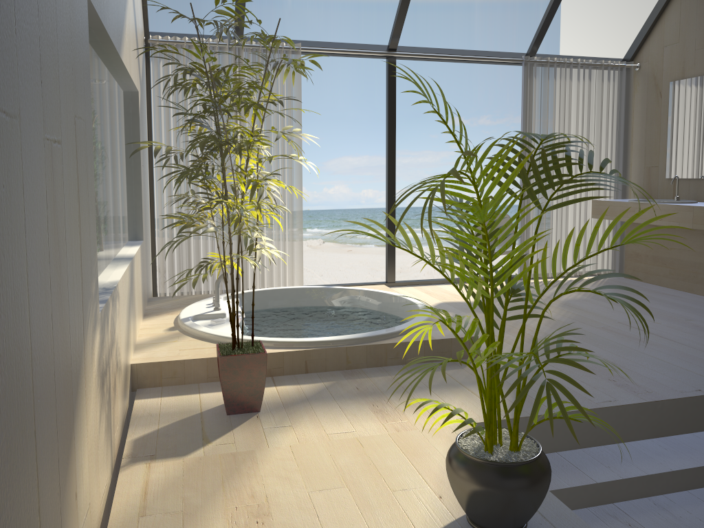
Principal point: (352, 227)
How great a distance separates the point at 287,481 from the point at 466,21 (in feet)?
50.1

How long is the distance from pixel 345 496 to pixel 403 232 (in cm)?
90

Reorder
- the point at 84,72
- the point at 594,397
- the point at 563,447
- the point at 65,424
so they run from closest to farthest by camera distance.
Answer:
the point at 65,424
the point at 84,72
the point at 563,447
the point at 594,397

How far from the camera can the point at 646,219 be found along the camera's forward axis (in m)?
5.14

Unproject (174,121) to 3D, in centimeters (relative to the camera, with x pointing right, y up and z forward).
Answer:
(-142, 85, 486)

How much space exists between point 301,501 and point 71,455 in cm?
78

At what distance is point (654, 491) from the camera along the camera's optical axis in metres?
2.43

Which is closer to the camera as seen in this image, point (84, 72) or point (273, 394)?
point (84, 72)

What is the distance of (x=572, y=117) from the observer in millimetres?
5804

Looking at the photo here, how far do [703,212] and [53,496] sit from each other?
4.72m

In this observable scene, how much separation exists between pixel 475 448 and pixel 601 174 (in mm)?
866

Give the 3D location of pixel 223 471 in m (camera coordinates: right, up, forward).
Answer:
(-0.44, -0.84, 2.10)

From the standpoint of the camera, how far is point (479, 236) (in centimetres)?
544

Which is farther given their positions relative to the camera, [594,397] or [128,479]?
[594,397]

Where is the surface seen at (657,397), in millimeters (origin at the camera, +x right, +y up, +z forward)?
(1399, -776, 2786)

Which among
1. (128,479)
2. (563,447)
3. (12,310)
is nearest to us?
(12,310)

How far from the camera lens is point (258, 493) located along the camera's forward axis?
1.95 meters

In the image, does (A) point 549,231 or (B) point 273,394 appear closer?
(B) point 273,394

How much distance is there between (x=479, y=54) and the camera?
220 inches

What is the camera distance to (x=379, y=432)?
242 cm

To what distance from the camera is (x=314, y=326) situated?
4030 millimetres

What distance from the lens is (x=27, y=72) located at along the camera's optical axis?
108 centimetres

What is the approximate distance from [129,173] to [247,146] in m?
1.45
